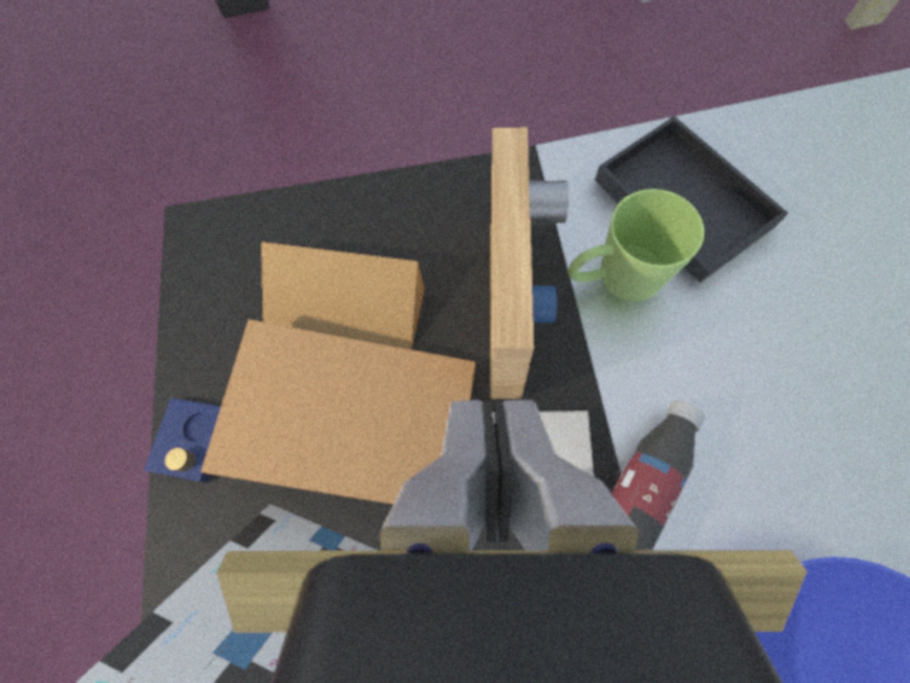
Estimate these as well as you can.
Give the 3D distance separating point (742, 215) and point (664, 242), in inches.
4.1 inches.
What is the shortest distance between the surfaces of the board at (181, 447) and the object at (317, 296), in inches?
3.3 inches.
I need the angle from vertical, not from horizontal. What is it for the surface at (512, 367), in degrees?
0°.
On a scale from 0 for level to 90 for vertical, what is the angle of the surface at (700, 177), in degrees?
0°.
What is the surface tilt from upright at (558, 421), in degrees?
90°.
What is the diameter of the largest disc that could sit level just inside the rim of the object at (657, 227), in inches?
3.0 inches.
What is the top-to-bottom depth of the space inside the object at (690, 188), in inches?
0.8 inches.
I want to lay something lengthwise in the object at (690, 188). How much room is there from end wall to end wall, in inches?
6.0 inches.
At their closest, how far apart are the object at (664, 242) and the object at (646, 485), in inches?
4.2 inches.
